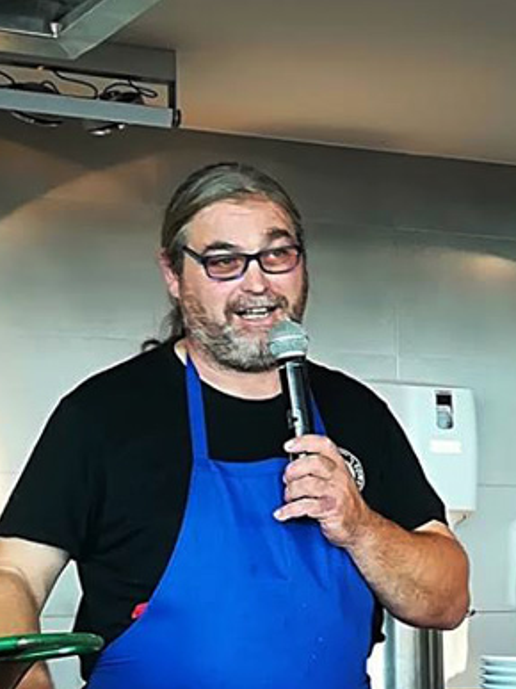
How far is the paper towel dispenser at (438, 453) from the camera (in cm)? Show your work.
Opposite edges: (377, 380), (459, 523)
Actual size ≈ 43.2 cm
Size in the image = sqrt((459 - 377)^2 + (523 - 380)^2) = 165 px
Focal length ≈ 2000 px
Distance from the camera = focal length * actual size / size in the image = 2000 * 43.2 / 165 = 523.6 cm
